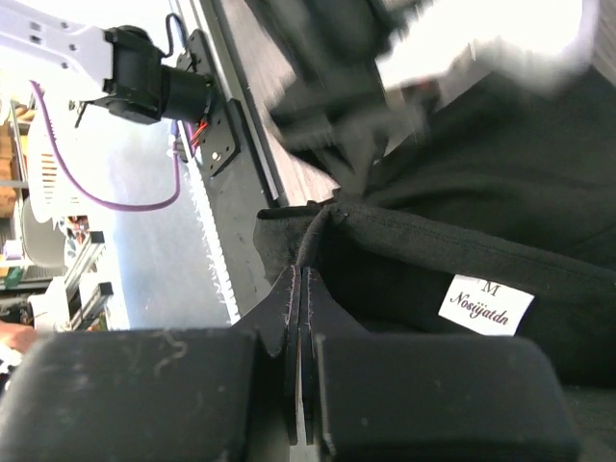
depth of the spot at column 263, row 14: 0.174 metres.
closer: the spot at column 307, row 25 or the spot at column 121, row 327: The spot at column 307, row 25.
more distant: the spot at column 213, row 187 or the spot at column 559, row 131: The spot at column 213, row 187.
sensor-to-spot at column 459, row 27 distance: 0.197 metres.
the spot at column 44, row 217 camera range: 1.085 metres.
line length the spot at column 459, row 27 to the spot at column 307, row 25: 0.086 metres.
